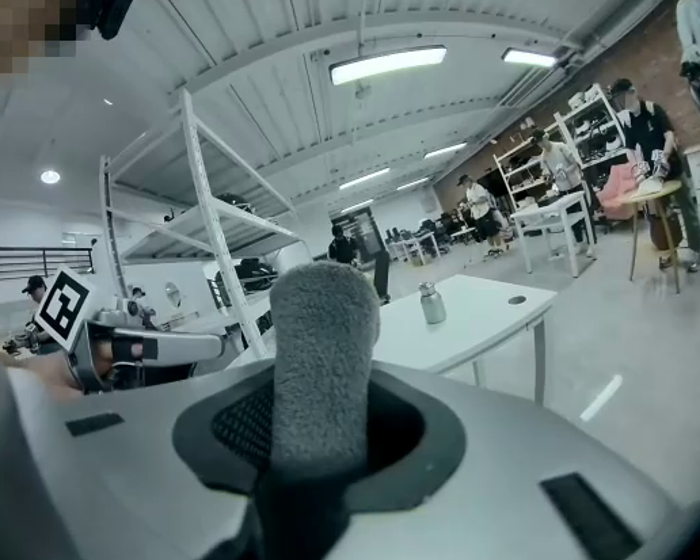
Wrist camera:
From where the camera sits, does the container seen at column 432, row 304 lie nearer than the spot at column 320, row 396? no
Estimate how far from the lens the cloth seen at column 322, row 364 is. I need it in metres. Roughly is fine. 0.07 m
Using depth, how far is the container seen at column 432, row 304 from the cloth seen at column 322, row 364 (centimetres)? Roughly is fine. 68 cm
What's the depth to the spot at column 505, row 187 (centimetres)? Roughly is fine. 402 cm
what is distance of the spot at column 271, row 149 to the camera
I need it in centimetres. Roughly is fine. 250 cm
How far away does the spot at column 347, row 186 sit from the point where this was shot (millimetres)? 4334 mm
